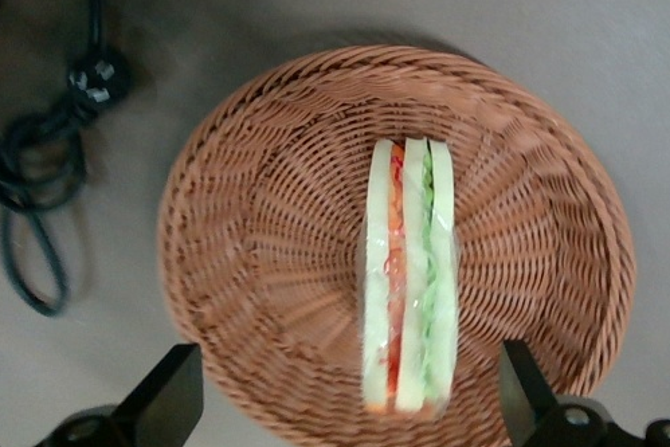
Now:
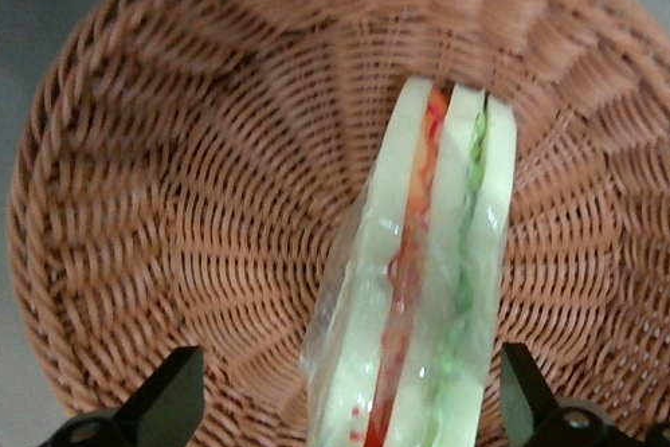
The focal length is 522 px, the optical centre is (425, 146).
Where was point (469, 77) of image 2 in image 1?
[416, 128]
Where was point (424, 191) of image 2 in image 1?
[398, 214]
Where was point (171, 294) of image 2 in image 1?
[268, 313]
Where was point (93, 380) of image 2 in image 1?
[236, 375]
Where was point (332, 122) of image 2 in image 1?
[339, 179]
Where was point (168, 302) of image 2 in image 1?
[268, 318]
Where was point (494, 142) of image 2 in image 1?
[437, 170]
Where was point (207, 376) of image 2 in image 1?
[305, 360]
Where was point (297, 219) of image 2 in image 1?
[334, 245]
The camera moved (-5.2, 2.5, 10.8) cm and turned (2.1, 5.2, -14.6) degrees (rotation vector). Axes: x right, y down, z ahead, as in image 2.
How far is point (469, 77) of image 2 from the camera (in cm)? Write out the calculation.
In image 1: (416, 128)
Lens distortion: small
Corrected for the turn = (416, 128) rotated by (-2.1, -5.2, 14.6) degrees = (371, 139)
Parallax in x = 371 - 469 = -98 px
Pixels from centre = 371 - 425 = -54 px
Depth = (focal length * move right - pixels from centre * move ahead) / parallax = (522 * (-5.2) - (-54) * 10.8) / (-98) = (-2714.4 - (-583.2)) / (-98) = -2131.2 / (-98) = 21.7 cm
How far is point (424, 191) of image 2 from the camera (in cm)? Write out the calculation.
In image 1: (398, 214)
Lens distortion: small
Corrected for the turn = (398, 214) rotated by (-2.1, -5.2, 14.6) degrees = (331, 219)
Parallax in x = 331 - 424 = -93 px
Pixels from centre = 331 - 425 = -94 px
Depth = (focal length * move right - pixels from centre * move ahead) / parallax = (522 * (-5.2) - (-94) * 10.8) / (-93) = (-2714.4 - (-1015.2)) / (-93) = -1699.2 / (-93) = 18.3 cm
